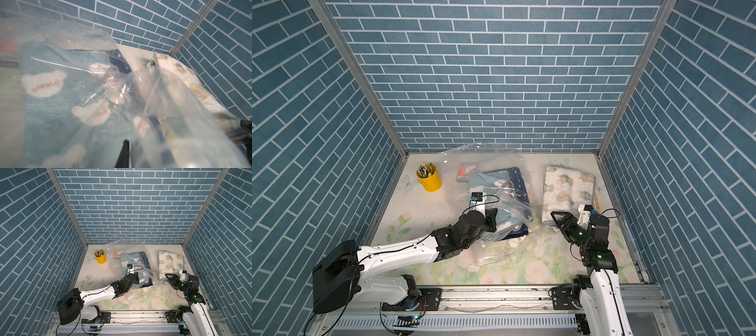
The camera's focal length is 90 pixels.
To grab the light-blue blanket at pixel (50, 108), do I steer left or right? -> left
Need depth of the light-blue blanket at pixel (50, 108) from the camera. No need to be exact. -> 5 inches
